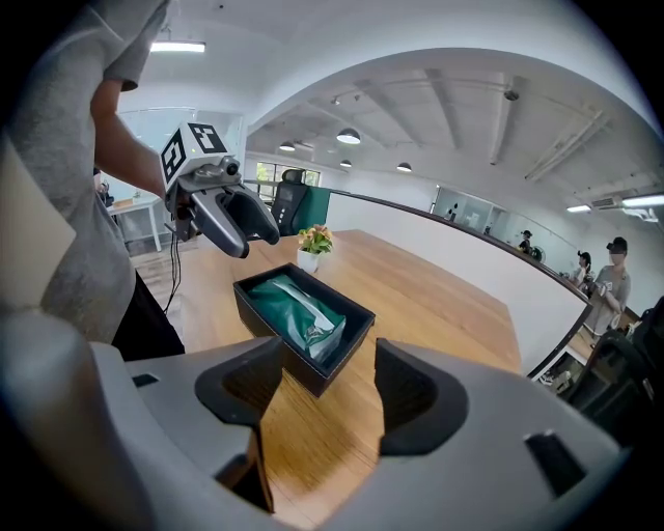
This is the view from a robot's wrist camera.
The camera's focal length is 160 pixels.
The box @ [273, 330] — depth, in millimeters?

Roughly 186 millimeters.

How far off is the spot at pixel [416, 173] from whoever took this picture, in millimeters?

The depth is 4945 millimeters.

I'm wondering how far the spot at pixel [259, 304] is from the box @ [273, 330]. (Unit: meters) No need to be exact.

Close to 0.06 meters.

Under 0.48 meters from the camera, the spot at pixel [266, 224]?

yes

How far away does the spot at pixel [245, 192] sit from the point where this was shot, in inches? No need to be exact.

About 8 inches.

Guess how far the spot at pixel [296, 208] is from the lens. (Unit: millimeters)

It's 1524 millimeters away.

